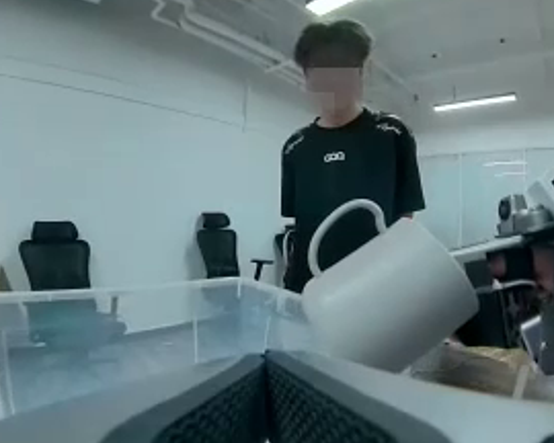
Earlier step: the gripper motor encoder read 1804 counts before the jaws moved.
### Tell which is farther away: the surface at <146, 136> or the surface at <15, 212>.
surface at <146, 136>

### Can you estimate how far the cup located at <399, 292> is from the surface at <278, 265>? [m]
3.59

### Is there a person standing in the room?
Yes, a person is standing in the room.

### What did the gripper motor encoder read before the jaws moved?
1804 counts

### How far from the camera would you say the cup located at <399, 292> is? [m]
0.18

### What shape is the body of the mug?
Roughly cylindrical

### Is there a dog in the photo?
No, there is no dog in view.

